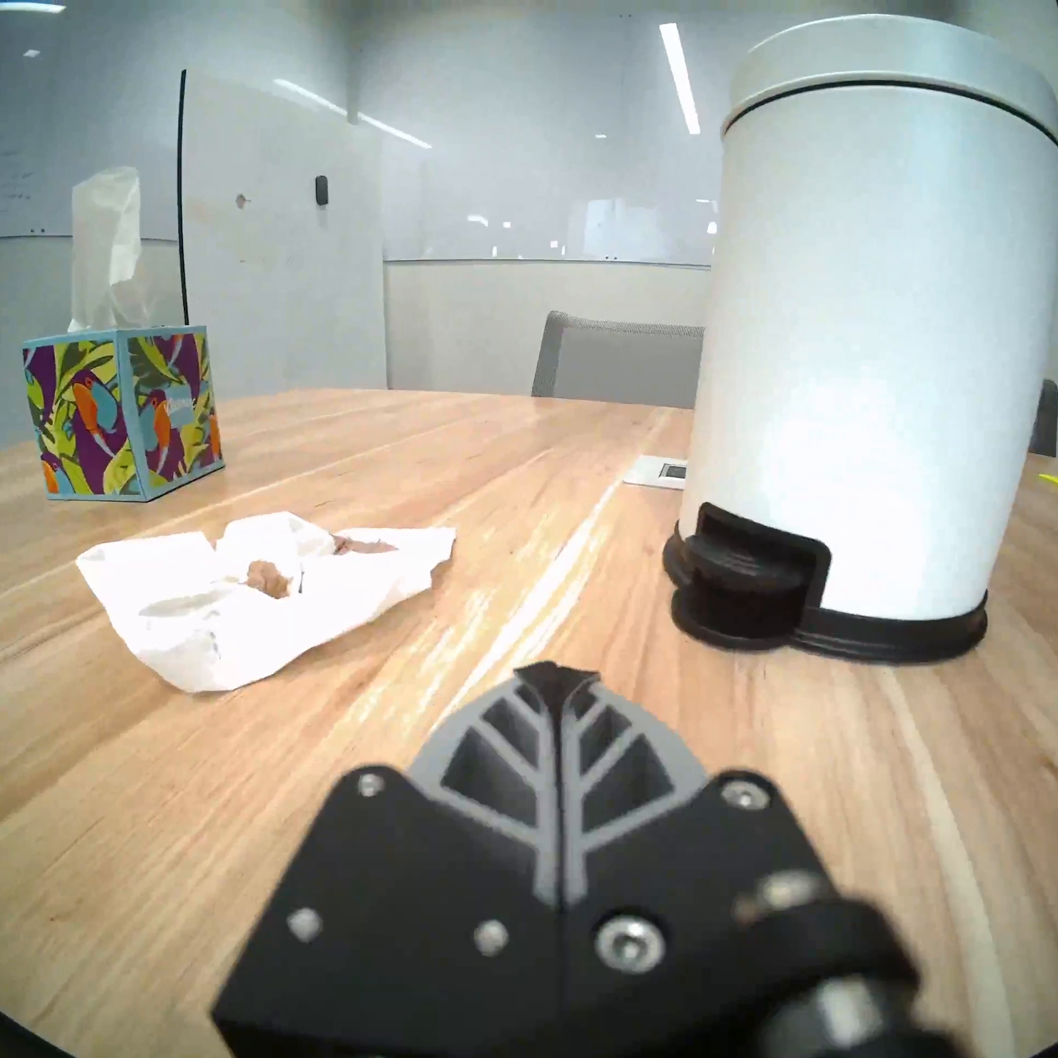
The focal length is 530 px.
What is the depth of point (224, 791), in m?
0.14
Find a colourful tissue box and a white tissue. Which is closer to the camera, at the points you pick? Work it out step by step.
Colourful tissue box: pixel (119, 398), depth ≈ 34.8 cm
White tissue: pixel (178, 603), depth ≈ 18.7 cm
Depths: 18.7 < 34.8
Answer: white tissue
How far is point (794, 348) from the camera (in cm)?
21.2
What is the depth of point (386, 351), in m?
3.07
